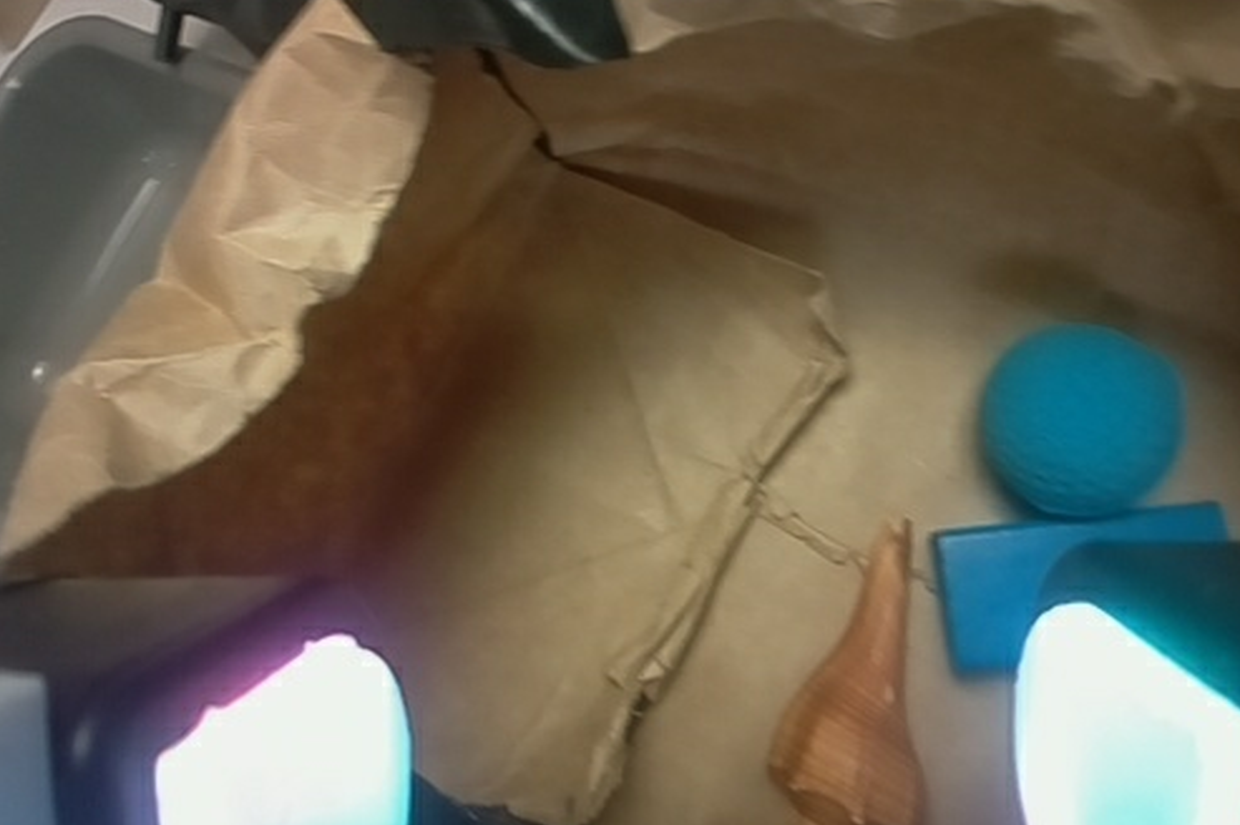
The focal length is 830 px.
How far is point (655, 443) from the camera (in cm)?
20.7
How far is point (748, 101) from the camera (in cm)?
19.4
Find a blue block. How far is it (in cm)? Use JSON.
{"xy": [992, 564], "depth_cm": 17.4}
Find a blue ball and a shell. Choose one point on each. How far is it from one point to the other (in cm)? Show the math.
Blue ball: at (1082, 401), depth ≈ 17.0 cm
Shell: at (846, 765), depth ≈ 16.1 cm
Difference in the image plane ≈ 8.8 cm
Depth difference = 17.0 − 16.1 = 0.9 cm
Straight-line distance = √(difference in the image plane² + depth difference²) = √(8.8² + 0.9²) = 8.8 cm
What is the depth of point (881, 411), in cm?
20.2
